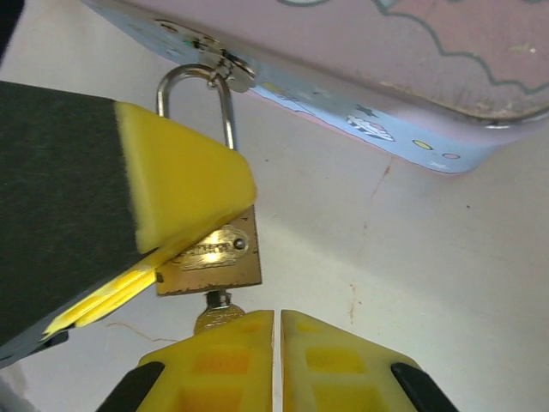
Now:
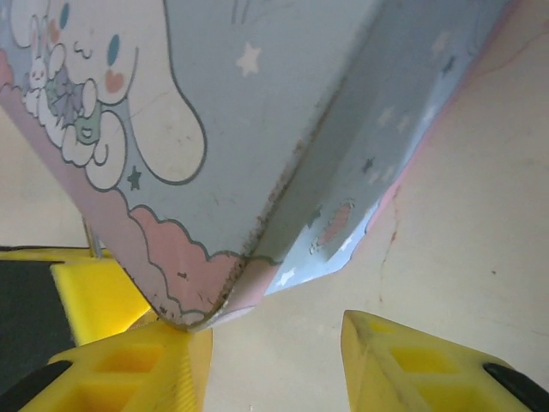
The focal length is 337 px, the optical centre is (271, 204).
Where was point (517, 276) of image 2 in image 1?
[486, 211]
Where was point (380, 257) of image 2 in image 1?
[371, 189]
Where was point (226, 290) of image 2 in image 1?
moved
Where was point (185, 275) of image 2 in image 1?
moved
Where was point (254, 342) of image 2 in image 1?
hidden
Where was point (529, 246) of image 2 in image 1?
[499, 187]
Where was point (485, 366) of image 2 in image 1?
on the gripper
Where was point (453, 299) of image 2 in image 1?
[431, 227]
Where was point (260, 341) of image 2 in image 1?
hidden
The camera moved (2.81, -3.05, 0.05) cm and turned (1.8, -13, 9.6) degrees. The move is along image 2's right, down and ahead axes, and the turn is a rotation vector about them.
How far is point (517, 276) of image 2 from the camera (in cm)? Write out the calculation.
Match in image 1: (486, 211)
Lens distortion: small
Corrected for the turn = (486, 211) rotated by (-1.8, 13, -9.6) degrees = (612, 174)
Parallax in y = 174 - 276 = -102 px
Pixels from centre = 174 - 204 = -30 px
Depth = (focal length * move down - pixels from centre * move ahead) / parallax = (337 * (-3.05) - (-30) * 0.05) / (-102) = (-1027.85 - (-1.5)) / (-102) = -1026.35 / (-102) = 10.1 cm
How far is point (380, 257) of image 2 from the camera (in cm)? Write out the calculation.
Match in image 1: (371, 189)
Lens distortion: small
Corrected for the turn = (371, 189) rotated by (-1.8, 13, -9.6) degrees = (458, 174)
Parallax in y = 174 - 257 = -83 px
Pixels from centre = 174 - 204 = -30 px
Depth = (focal length * move down - pixels from centre * move ahead) / parallax = (337 * (-3.05) - (-30) * 0.05) / (-83) = (-1027.85 - (-1.5)) / (-83) = -1026.35 / (-83) = 12.4 cm
